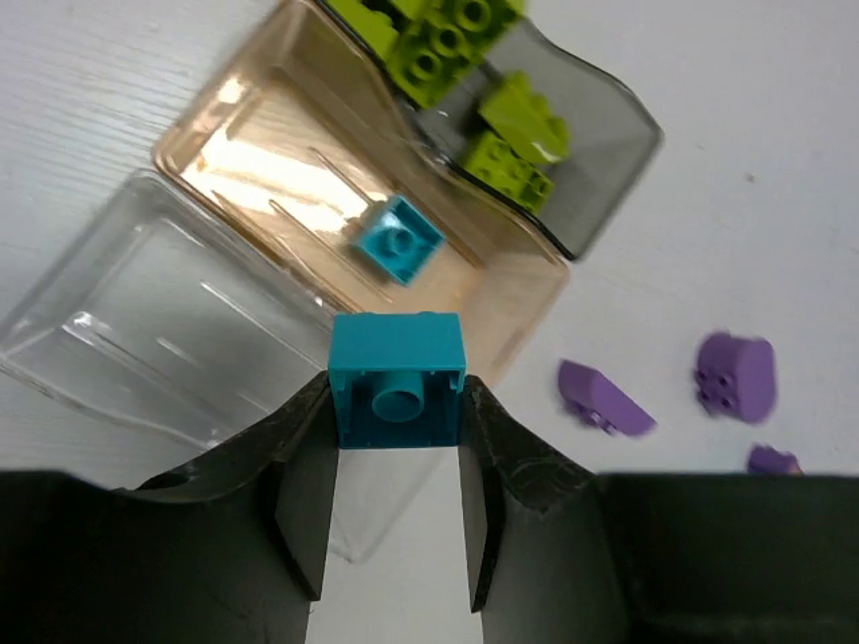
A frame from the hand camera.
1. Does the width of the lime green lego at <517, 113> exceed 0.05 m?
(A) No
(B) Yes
A
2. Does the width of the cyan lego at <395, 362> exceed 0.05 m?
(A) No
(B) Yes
A
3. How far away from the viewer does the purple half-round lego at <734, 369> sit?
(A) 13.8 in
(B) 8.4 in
A
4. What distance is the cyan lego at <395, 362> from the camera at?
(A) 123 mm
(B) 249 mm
A
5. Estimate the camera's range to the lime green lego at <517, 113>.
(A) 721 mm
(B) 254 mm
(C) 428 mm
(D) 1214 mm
B
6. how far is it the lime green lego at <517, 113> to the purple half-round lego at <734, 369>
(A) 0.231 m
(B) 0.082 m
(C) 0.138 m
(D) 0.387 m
A
